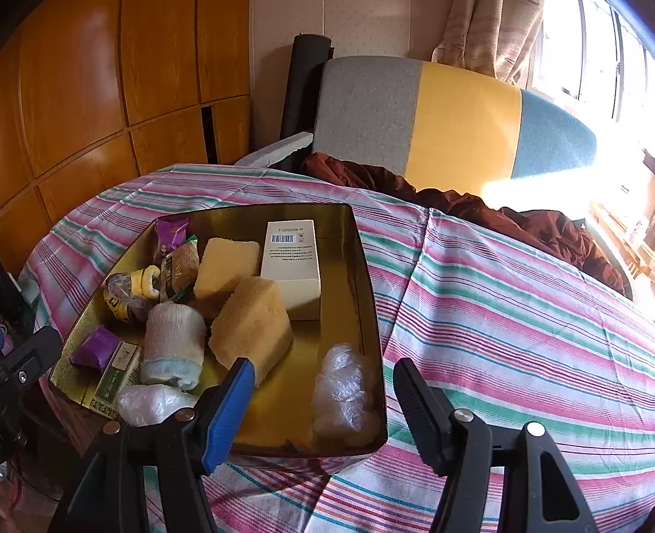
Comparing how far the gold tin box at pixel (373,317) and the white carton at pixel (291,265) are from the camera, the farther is the white carton.
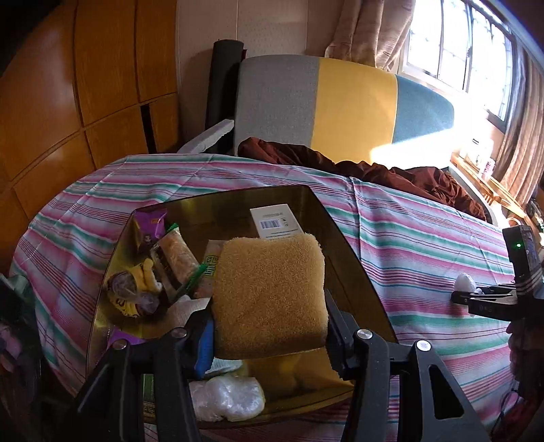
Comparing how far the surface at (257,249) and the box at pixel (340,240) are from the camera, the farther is the box at pixel (340,240).
